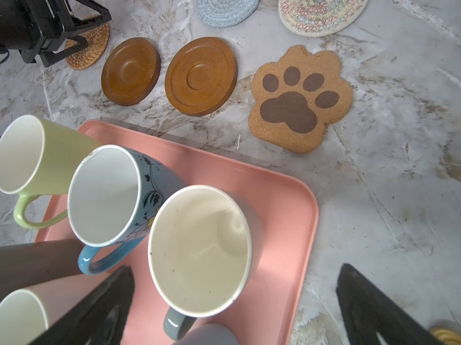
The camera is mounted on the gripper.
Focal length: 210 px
L/R of the light grey cup at column 12, row 271 w.r.t. gripper: left
tool-frame up/down offset to the paw coaster at column 301, row 93: up by 3.8 cm
lateral gap to the paw coaster at column 301, row 93: right by 8.0 cm
gripper advance to level with the paw coaster at column 301, row 93: 19.0 cm
end effector lateral offset to the blue floral mug: left by 12.5 cm
the light grey cup at column 12, row 271 range from camera: 22.4 cm
